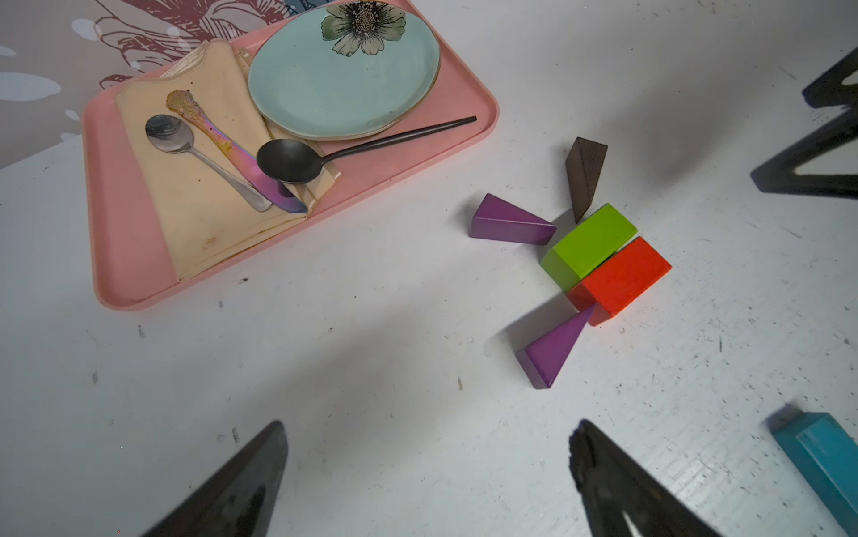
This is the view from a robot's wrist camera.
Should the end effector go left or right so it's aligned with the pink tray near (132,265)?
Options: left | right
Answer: left
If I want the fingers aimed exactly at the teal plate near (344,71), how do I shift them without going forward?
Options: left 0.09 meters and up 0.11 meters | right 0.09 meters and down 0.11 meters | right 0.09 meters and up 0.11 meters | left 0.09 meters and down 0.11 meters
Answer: left 0.09 meters and up 0.11 meters
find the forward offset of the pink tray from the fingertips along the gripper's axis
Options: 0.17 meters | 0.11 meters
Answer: 0.17 meters
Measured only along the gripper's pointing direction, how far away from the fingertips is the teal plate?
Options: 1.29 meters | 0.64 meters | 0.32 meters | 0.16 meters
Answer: 0.32 meters
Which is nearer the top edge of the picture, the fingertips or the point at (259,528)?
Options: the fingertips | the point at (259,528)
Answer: the fingertips
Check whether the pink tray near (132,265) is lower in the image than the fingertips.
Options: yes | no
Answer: no
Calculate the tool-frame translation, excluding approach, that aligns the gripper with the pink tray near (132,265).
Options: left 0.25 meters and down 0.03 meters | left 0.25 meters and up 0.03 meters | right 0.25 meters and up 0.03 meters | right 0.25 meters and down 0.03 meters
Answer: left 0.25 meters and down 0.03 meters
